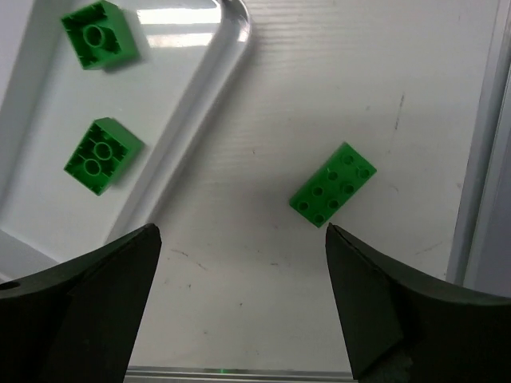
(1) Would you be wrong to say the small green brick at (346, 171) is in neither the centre nor the left of the picture?
[A] no
[B] yes
Solution: A
(2) If the camera image were mistakenly flipped horizontally, would the small green brick at (346, 171) appear to the right or left of the gripper?
[A] left
[B] right
Solution: A
